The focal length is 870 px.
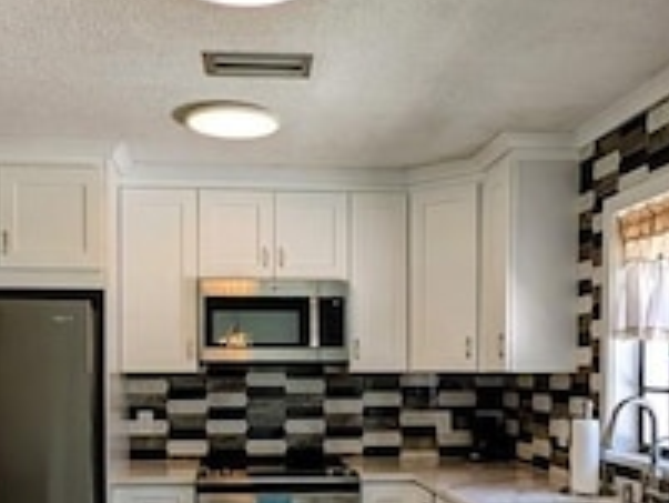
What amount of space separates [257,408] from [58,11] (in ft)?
8.25

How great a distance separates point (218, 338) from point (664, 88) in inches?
86.0

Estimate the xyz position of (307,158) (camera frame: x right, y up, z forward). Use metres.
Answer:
(-0.13, 0.40, 4.11)

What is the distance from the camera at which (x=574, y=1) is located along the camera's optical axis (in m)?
2.44

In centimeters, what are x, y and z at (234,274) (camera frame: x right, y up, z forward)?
(-49, -13, 420)

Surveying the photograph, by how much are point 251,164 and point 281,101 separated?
40.7 inches

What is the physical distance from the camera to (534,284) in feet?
12.3

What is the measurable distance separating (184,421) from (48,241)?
1.22 m

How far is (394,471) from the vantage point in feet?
13.3

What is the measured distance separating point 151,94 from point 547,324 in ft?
6.11

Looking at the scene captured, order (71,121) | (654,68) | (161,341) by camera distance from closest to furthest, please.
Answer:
(654,68)
(71,121)
(161,341)

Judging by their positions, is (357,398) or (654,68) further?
(357,398)

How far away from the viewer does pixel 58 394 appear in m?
3.50

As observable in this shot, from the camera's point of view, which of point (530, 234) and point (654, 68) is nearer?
point (654, 68)

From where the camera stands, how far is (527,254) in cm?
375

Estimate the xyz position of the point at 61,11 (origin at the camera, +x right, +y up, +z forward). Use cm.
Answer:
(-74, 63, 244)

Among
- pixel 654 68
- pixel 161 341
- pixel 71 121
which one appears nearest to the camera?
pixel 654 68

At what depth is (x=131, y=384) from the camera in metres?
4.41

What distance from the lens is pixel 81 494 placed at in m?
3.47

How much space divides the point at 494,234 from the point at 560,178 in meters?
0.36

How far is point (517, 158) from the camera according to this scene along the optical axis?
3.79m

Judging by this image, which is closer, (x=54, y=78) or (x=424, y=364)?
(x=54, y=78)

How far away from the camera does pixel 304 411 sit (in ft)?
14.7
